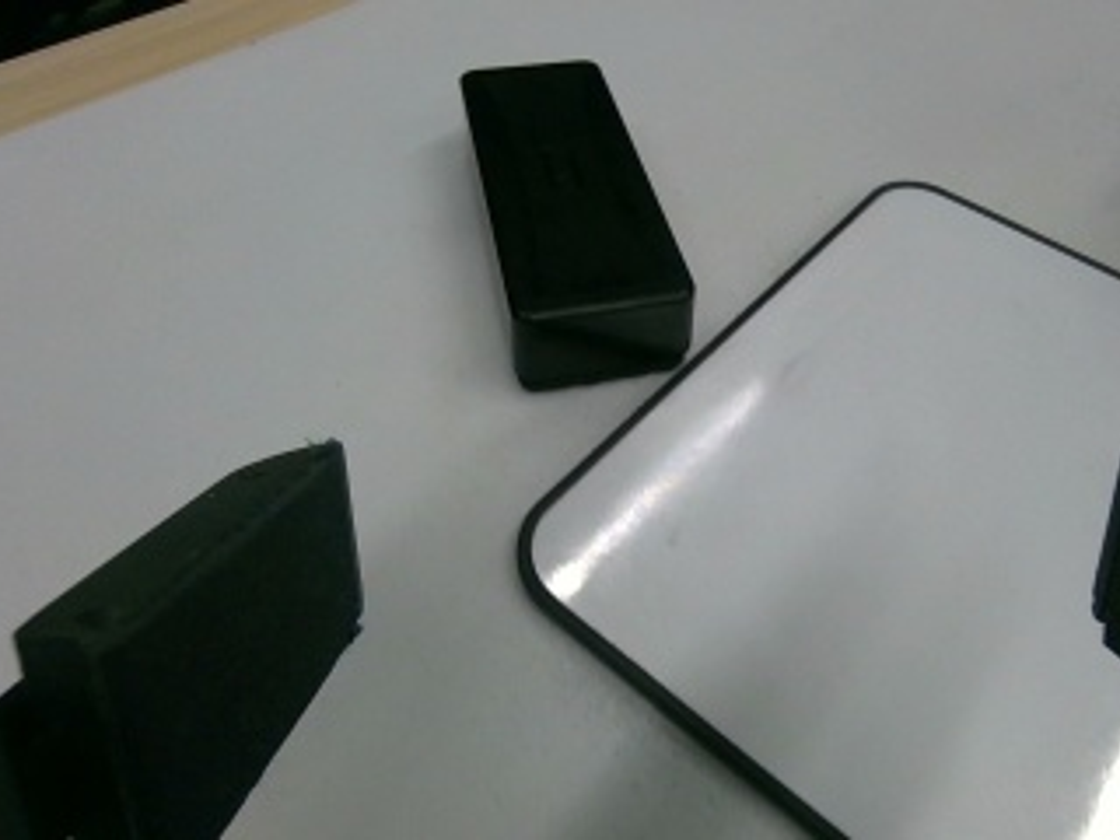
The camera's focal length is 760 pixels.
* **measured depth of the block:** 22 cm.
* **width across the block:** 5 cm.
